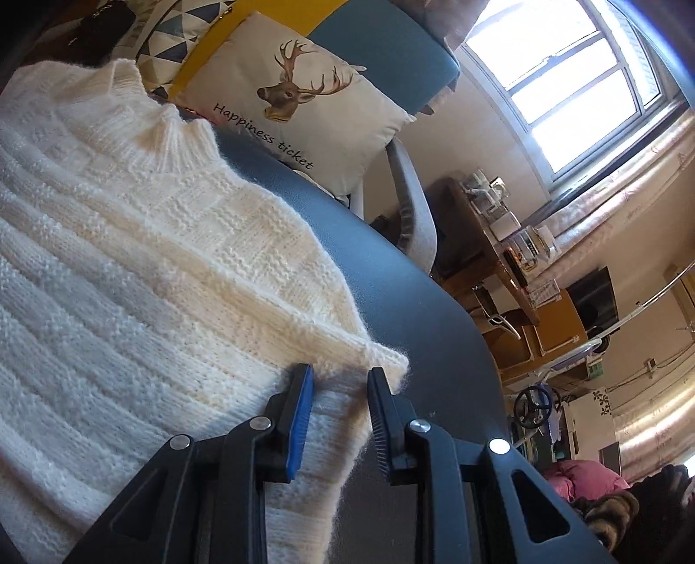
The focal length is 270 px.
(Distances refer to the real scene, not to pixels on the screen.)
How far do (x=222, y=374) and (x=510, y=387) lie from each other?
1.735 meters

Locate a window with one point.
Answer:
(565, 87)

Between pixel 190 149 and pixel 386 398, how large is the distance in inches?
6.65

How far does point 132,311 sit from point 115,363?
0.065ft

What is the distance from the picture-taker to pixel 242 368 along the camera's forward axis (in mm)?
98

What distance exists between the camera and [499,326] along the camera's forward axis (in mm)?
858

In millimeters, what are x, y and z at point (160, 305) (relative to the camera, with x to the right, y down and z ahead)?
(-66, 1, 82)

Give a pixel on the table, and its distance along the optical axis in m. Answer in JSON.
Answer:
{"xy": [413, 304], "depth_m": 0.230}

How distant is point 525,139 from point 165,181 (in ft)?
4.237

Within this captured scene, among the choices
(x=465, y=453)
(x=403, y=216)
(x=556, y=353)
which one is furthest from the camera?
(x=556, y=353)

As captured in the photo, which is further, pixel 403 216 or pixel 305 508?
pixel 403 216

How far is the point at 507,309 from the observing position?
0.993 metres

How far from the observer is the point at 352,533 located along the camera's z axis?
0.286 ft

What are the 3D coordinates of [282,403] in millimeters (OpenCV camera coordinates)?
(-21, 35, 87)

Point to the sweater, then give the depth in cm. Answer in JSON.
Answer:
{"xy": [152, 260], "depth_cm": 8.2}

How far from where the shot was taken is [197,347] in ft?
0.290

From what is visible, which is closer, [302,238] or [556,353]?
[302,238]

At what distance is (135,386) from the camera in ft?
0.218

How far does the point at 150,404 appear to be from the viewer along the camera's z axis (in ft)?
0.224

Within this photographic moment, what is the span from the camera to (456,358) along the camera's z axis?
24.2 centimetres
